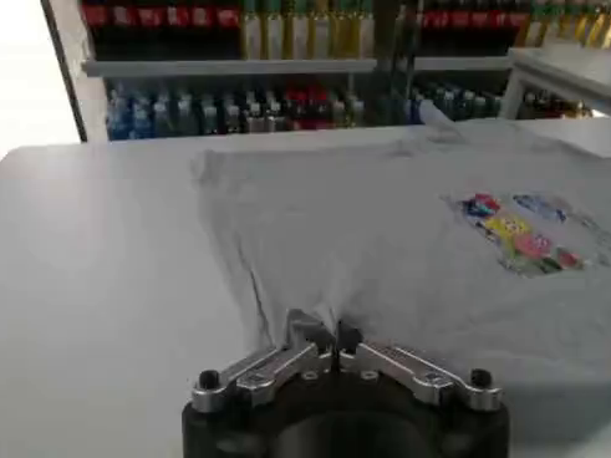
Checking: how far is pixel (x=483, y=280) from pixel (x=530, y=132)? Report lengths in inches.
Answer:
~17 in
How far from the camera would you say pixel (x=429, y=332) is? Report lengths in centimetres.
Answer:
~30 cm
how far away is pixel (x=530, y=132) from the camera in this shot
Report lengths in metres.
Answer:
~0.67 m
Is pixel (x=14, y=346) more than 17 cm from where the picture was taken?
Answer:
yes
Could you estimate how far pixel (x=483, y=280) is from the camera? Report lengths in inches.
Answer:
~14 in
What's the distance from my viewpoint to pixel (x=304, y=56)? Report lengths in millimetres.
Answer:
~1286 mm
